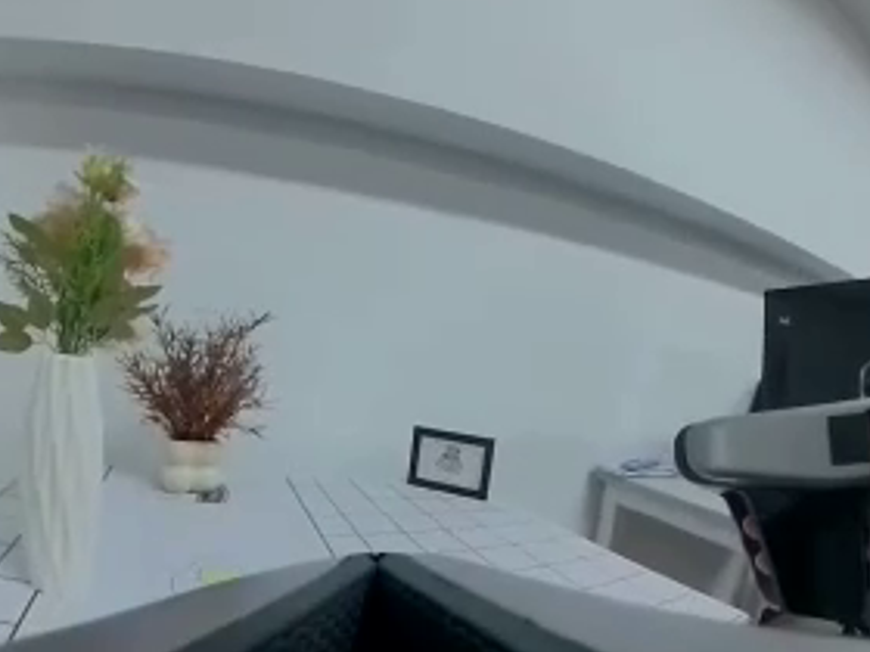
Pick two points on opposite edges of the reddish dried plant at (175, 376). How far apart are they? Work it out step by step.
Real size ≈ 20.6 cm
Opposite edges: (125, 375), (262, 379)
Size in pixels = √((262 - 125)² + (379 - 375)²) = 137 px
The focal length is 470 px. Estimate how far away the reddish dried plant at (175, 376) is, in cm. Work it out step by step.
Depth = focal length × real size / size in pixels = 470 × 20.6 / 137 = 70.7 cm
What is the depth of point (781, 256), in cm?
138.1
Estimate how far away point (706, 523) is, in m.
0.83
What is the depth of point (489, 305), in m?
1.06
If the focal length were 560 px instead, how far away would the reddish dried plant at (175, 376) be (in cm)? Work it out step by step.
Depth = focal length × real size / size in pixels = 560 × 20.6 / 137 = 84.2 cm
